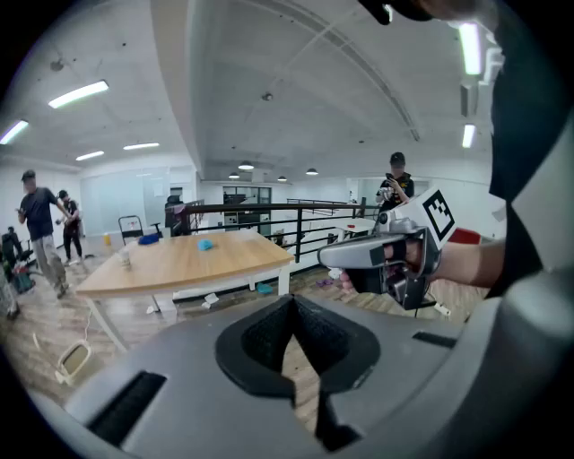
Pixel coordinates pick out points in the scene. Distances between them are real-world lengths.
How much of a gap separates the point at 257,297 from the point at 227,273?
3.613ft

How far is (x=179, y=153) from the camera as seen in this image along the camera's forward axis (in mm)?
4005

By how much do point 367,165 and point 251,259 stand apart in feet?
21.373

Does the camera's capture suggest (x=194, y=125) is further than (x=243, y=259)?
Yes

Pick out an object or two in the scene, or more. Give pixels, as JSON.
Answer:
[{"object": "bin", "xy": [73, 360]}]

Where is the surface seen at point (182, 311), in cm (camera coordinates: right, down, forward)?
(-112.9, 88.6, 106.3)

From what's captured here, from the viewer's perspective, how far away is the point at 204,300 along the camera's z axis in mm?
1289

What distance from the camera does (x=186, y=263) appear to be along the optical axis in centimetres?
65.2

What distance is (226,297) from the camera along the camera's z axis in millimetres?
1417

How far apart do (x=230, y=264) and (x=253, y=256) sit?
15.7 centimetres

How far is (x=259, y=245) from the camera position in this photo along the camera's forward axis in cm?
101.4

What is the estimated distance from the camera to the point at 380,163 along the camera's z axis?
4791 mm

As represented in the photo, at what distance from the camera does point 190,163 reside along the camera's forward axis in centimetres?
436.6

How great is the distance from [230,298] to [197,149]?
3.090 meters

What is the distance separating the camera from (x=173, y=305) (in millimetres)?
1097

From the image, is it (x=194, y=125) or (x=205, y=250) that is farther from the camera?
(x=194, y=125)

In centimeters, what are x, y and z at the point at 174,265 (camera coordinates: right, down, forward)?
(-64.2, 21.4, 60.3)
